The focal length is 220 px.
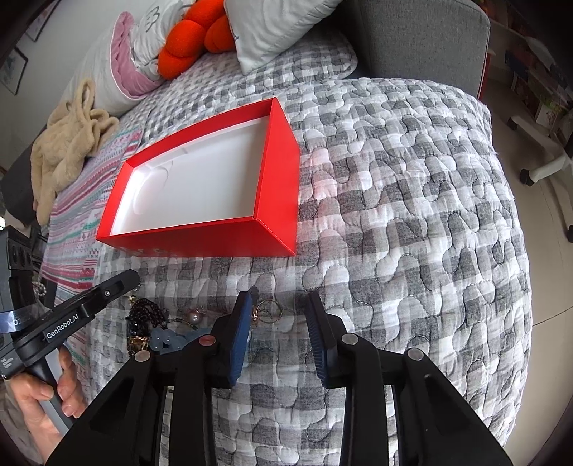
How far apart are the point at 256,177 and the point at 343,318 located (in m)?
0.099

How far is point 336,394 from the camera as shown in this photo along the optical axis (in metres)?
0.103

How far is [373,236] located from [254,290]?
0.280 feet

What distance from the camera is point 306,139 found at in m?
0.179

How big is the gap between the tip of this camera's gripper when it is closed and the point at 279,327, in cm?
1.7

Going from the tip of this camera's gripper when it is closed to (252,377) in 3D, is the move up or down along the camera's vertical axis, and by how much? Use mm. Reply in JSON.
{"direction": "down", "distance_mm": 51}

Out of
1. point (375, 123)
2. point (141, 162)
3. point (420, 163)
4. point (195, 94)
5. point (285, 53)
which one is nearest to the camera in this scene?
point (420, 163)

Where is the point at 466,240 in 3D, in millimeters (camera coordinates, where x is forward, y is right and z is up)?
(106, 122, 1)

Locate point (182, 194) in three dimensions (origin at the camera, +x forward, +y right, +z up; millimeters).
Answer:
(155, -75, 36)

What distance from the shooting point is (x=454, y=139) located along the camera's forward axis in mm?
127

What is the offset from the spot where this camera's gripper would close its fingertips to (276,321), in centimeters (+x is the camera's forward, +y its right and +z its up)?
(0.4, -0.3, -1.4)

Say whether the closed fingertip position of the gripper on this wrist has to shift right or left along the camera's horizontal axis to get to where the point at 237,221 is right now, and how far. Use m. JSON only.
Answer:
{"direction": "left", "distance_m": 0.020}

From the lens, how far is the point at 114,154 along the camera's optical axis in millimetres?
460

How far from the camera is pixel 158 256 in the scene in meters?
0.189

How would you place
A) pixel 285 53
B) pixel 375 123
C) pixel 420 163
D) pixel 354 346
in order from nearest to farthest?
pixel 354 346
pixel 420 163
pixel 375 123
pixel 285 53

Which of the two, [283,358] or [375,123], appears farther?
[375,123]

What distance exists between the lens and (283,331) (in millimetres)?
129

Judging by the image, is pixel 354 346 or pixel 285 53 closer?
pixel 354 346

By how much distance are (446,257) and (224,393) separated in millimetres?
174

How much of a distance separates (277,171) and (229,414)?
0.163 metres

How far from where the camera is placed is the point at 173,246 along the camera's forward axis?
0.148 metres

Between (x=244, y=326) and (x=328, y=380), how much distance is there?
0.142ft

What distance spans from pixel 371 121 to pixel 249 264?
6.27 inches

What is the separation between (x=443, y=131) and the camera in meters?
0.133

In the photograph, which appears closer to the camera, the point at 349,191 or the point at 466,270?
the point at 466,270

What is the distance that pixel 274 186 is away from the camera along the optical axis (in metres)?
0.113

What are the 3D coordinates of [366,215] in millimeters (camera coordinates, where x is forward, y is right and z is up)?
(136, 57, 18)
